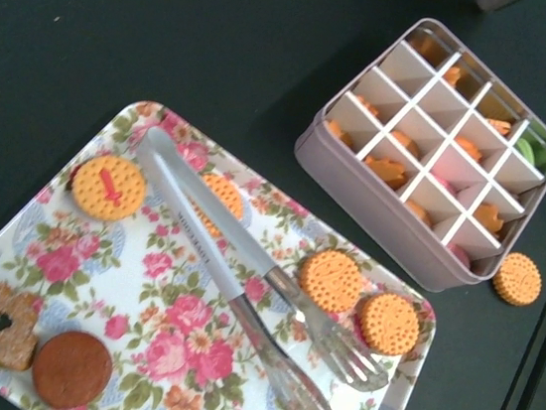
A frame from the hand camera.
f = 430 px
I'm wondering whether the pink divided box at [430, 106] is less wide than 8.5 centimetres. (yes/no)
No.

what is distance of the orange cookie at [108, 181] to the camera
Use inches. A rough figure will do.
12 inches.

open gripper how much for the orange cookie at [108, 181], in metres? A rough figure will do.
0.05 metres.

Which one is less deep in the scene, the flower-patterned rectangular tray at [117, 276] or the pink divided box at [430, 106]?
The flower-patterned rectangular tray.

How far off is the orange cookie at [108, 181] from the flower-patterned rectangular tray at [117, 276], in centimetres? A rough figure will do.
7 centimetres.

